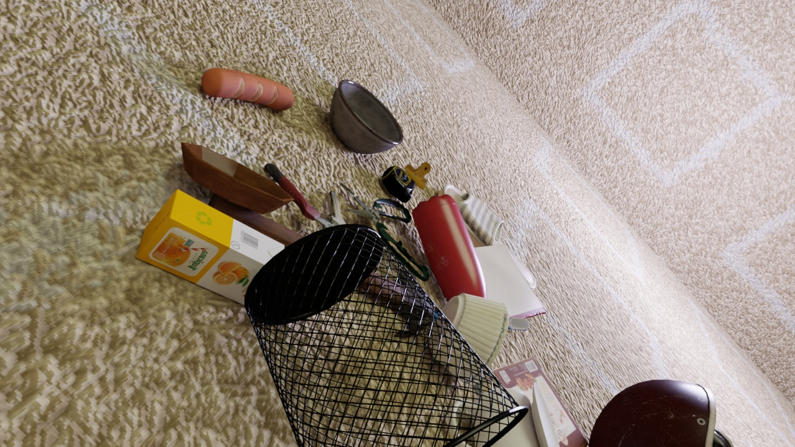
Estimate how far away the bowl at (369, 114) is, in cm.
98.4
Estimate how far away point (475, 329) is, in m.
0.70
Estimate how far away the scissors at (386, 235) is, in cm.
86.1
